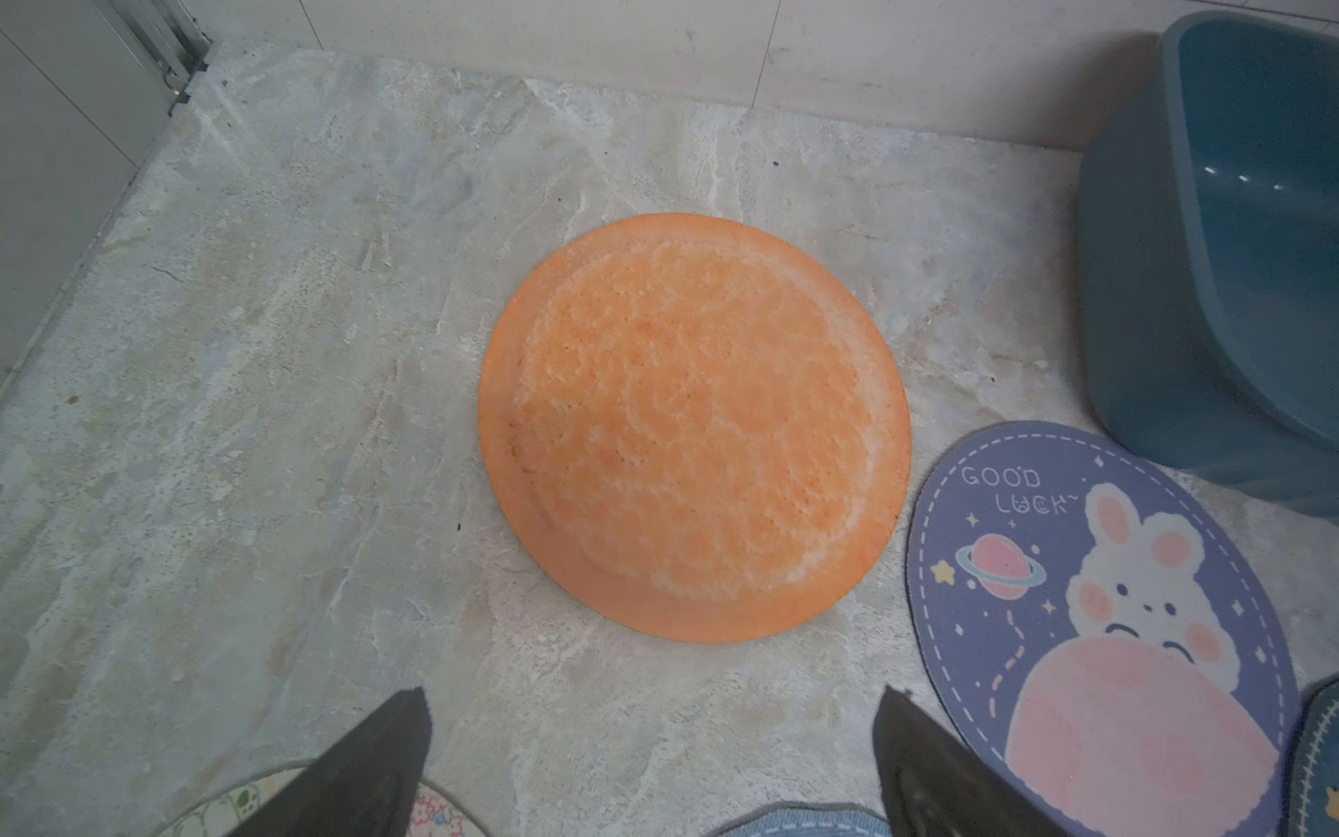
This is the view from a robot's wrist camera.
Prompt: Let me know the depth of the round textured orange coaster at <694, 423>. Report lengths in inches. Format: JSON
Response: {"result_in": 8.8}

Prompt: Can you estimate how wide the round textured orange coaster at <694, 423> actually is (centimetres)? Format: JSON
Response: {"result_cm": 21.2}

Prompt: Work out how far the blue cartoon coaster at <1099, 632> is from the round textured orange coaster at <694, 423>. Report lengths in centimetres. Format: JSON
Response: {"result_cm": 20.1}

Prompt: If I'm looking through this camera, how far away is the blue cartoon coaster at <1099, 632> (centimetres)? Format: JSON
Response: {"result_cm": 20.9}

